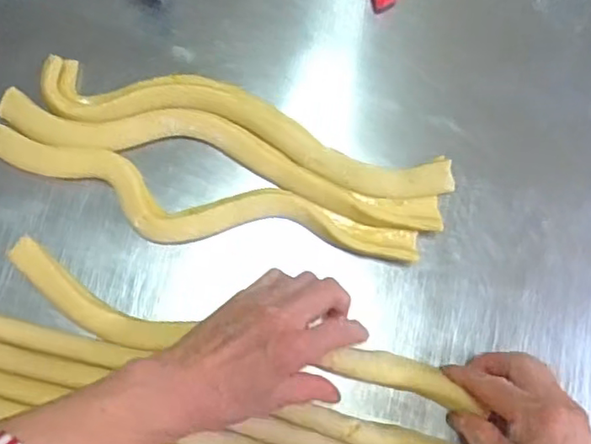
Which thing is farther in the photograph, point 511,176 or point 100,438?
point 511,176

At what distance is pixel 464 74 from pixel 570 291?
0.197 meters

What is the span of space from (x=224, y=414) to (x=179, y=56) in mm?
302

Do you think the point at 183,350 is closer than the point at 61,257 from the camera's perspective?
Yes

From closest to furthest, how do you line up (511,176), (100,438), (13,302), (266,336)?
(100,438) → (266,336) → (13,302) → (511,176)

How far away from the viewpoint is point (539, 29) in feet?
1.741

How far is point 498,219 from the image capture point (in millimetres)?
494

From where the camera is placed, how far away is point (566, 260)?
0.490 metres

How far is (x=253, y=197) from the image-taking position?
47.0 centimetres

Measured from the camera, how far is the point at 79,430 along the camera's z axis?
1.027 ft

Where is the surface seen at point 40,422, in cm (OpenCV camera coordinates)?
(-13.1, 10.3, 31.0)

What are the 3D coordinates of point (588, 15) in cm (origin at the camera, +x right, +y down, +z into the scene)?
(25.9, -18.2, 54.2)

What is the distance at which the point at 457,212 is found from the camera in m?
0.494

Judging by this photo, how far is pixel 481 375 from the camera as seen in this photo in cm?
42.2

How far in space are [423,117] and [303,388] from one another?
246mm

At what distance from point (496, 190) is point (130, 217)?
293 millimetres

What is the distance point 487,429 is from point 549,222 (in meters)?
0.177

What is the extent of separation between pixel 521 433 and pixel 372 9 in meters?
0.354

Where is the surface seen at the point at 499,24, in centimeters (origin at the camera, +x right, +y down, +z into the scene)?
(17.6, -17.0, 52.8)

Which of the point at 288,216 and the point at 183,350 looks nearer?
the point at 183,350

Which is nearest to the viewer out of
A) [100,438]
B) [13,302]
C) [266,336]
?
[100,438]

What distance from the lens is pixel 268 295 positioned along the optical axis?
0.409 m

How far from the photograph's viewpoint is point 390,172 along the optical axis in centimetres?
47.9
